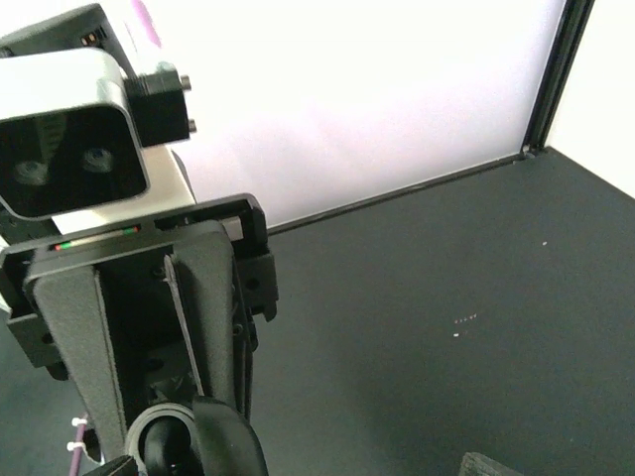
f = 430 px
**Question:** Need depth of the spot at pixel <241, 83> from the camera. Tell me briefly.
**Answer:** 60 cm or so.

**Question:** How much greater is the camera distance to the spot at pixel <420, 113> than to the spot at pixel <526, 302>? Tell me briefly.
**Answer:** About 17 cm.

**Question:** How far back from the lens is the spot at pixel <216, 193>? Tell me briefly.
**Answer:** Approximately 70 cm.

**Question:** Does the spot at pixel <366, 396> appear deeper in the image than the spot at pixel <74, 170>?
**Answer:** Yes.

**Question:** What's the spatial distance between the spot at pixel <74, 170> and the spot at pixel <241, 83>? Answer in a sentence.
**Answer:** The distance is about 53 cm.

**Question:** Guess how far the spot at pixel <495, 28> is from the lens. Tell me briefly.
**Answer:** Around 70 cm.

